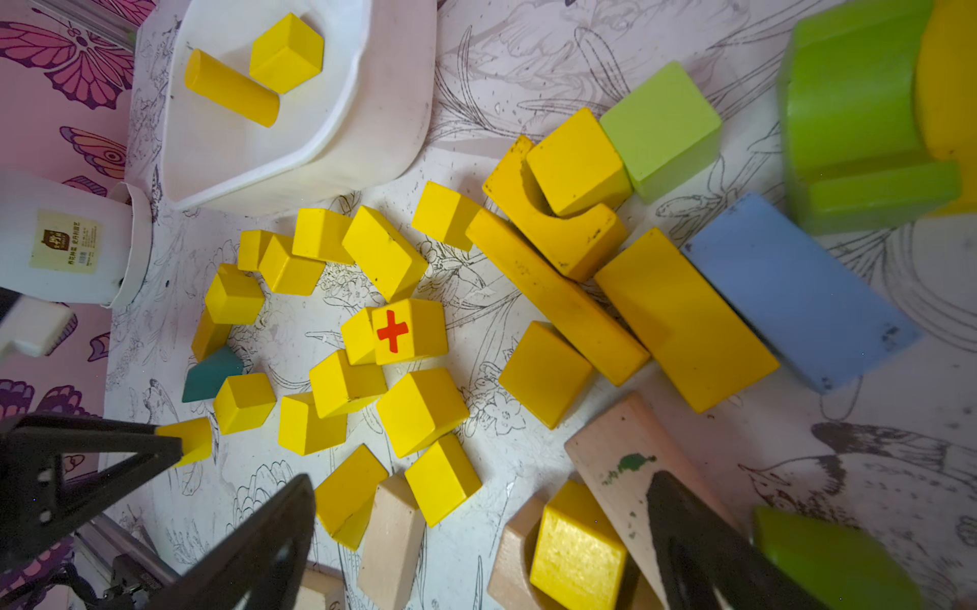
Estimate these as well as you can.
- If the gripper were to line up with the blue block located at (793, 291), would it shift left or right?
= right
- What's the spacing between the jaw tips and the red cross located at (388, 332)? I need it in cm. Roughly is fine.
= 11
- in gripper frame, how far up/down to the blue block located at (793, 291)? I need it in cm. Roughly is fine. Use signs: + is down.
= -4
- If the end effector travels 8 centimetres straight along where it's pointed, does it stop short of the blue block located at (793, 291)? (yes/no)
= No.
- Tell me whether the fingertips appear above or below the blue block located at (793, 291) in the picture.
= Below.
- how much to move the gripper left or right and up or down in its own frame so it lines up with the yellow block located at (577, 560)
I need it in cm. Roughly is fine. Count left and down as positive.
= [-3, 5]
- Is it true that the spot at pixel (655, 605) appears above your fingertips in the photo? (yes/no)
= No.
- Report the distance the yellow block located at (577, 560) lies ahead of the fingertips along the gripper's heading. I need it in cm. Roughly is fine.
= 1
